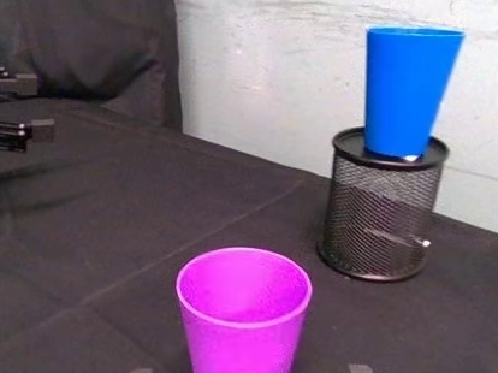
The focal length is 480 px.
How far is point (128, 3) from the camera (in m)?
0.790
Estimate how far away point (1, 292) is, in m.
0.349
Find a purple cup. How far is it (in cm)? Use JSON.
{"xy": [244, 331], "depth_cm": 19.6}
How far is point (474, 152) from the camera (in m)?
0.672
